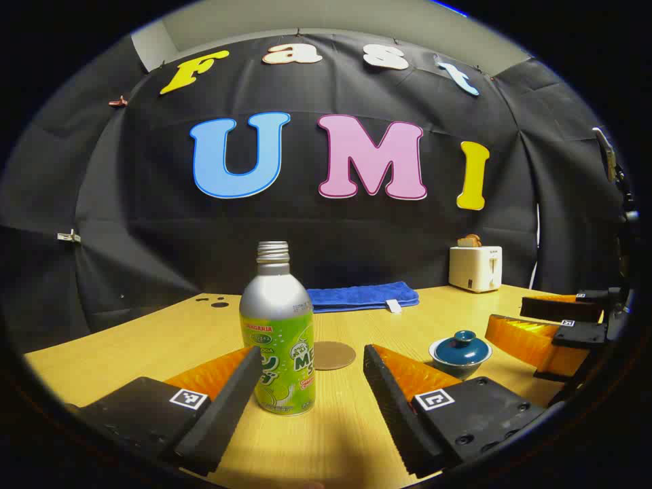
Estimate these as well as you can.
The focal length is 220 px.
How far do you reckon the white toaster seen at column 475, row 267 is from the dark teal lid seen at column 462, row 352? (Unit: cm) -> Approximately 51.8 cm.
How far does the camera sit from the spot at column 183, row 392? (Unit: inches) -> About 2.2 in.
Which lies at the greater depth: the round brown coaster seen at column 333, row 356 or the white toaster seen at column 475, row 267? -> Looks like the white toaster.
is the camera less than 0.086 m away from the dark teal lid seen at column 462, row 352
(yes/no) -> No
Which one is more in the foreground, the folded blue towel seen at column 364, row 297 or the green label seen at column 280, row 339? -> The green label, it seems.
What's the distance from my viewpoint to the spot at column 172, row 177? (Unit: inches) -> Maybe 19.0 in.
